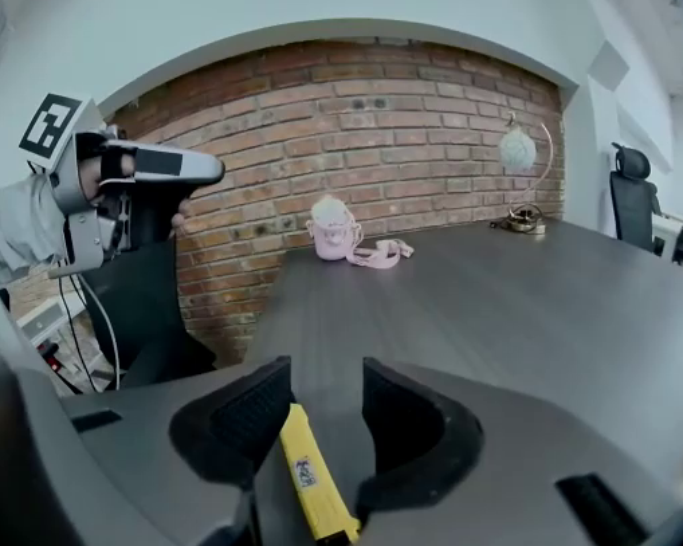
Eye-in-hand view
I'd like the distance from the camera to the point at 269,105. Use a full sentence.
Seen from the camera, the point at 269,105 lies at a depth of 48.3 centimetres.
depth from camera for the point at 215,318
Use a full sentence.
From the viewpoint of this photo, the point at 215,318 is 76.6 centimetres away.
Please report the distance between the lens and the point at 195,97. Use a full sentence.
The photo places the point at 195,97 at a depth of 42.4 centimetres.
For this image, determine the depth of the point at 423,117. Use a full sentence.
From the lens, the point at 423,117 is about 55.0 centimetres away.
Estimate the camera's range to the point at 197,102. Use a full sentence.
From the viewpoint of this photo, the point at 197,102 is 43.5 centimetres away.
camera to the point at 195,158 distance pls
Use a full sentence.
The point at 195,158 sits 13.1 centimetres from the camera.
